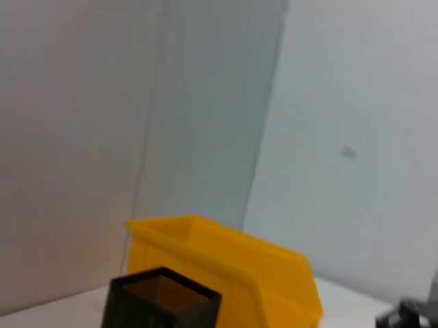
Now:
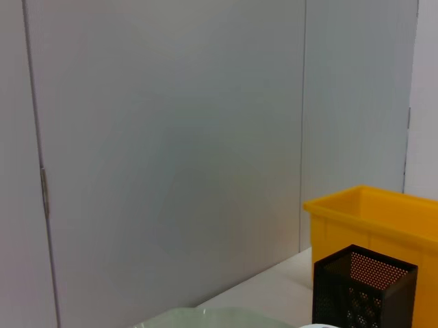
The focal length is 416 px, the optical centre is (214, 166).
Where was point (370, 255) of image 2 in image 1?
[177, 278]
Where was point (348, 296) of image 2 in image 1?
[138, 319]
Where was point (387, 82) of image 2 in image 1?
[239, 125]
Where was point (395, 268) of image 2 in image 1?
[198, 295]
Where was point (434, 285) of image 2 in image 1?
[237, 318]
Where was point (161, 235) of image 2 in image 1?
out of view
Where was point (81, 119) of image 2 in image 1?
out of view
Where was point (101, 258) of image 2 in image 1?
out of view
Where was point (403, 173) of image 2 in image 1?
[243, 216]
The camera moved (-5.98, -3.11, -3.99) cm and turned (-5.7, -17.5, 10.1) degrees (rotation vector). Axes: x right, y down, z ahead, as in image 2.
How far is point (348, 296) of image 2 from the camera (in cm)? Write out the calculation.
In image 1: (138, 319)
Lens distortion: small
Corrected for the turn = (138, 319) rotated by (5.7, 17.5, -10.1) degrees = (290, 273)
Shift in x = 290 − 348 = -58 px
Pixels from centre = 290 − 214 = 76 px
Depth = (focal length × move right − pixels from centre × move ahead) / shift = (416 × (-5.98) − 76 × (-3.99)) / (-58) = (-2487.68 − (-303.24)) / (-58) = -2184.44 / (-58) = 37.7 cm
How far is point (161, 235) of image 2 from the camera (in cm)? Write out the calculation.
In image 1: out of view, so can't triangulate
Depth ≈ 49.0 cm
